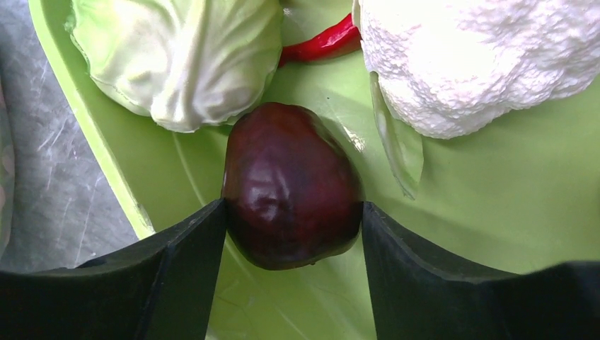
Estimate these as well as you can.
> What does the dark purple fruit measure across, in millimeters?
64
> depth check: the dark purple fruit vs the red pepper, which is farther
red pepper
> Estimate the camera's range to the green cabbage. I need it in millimeters.
122
